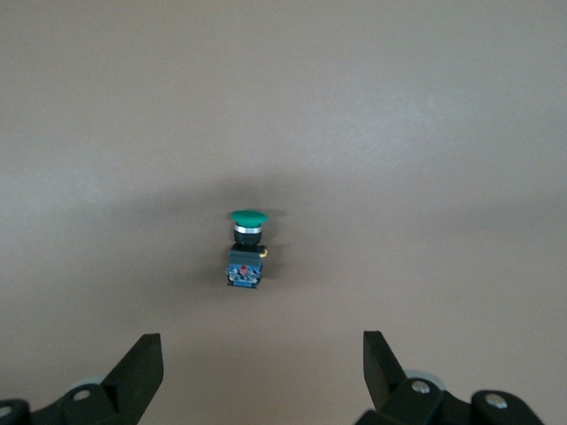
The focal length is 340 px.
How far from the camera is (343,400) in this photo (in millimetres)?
409

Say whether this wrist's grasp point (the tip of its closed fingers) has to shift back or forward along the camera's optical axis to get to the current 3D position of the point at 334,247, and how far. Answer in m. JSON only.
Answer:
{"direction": "forward", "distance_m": 0.218}

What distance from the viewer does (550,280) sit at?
37.7cm

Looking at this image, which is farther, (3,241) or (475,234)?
(3,241)

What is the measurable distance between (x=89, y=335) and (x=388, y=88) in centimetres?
44.4

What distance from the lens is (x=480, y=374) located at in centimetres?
39.7

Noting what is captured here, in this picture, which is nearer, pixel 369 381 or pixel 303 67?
pixel 369 381

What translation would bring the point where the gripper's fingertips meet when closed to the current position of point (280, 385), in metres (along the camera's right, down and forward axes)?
(0.005, 0.147, 0.246)

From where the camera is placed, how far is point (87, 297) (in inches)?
15.87

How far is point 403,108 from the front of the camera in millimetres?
356

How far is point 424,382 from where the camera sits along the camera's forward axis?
10.5 cm

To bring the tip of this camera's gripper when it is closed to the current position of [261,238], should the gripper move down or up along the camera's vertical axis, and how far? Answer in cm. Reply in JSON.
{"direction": "up", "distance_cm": 3.2}

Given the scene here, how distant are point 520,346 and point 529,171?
0.200 m

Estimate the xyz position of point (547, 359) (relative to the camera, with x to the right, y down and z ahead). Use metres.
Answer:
(0.301, 0.167, 0.390)

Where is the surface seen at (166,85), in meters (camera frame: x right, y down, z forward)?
(-0.127, -0.137, 0.363)

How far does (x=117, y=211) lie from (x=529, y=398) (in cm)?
52.5

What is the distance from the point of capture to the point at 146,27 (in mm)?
355

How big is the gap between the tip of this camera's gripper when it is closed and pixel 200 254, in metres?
0.243

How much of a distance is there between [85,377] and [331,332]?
308 millimetres

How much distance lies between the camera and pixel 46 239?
15.53 inches

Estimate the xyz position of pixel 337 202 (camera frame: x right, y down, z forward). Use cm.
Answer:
(5.7, -1.3, 37.4)

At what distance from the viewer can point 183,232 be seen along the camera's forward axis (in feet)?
1.270

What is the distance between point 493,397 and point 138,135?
0.378 m

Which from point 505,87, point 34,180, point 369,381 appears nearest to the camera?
point 369,381

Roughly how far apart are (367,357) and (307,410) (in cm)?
32.4

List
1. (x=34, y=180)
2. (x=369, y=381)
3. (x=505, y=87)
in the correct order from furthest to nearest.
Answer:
(x=34, y=180) > (x=505, y=87) > (x=369, y=381)

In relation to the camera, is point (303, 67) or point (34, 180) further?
point (34, 180)
